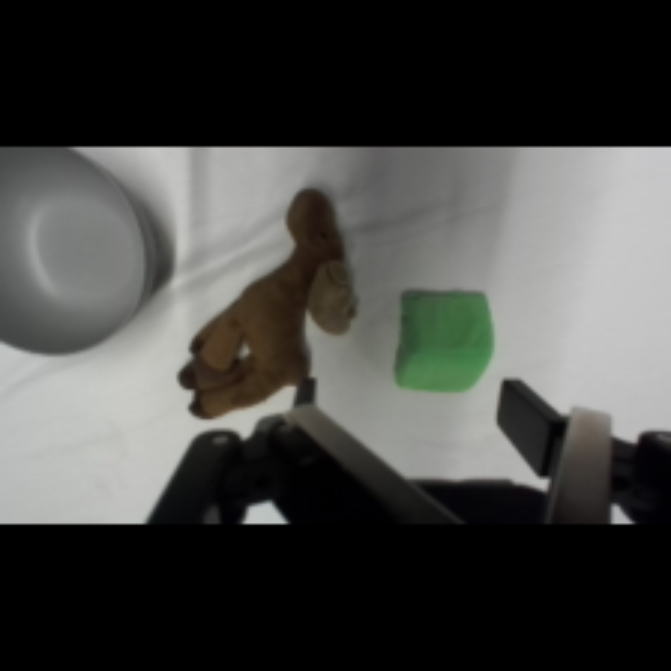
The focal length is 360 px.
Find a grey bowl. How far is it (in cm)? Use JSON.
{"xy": [67, 247], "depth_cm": 34.0}
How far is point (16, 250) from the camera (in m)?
0.33
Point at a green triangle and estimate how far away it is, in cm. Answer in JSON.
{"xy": [444, 339], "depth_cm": 31.8}
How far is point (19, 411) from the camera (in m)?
0.38
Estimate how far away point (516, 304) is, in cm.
35.1
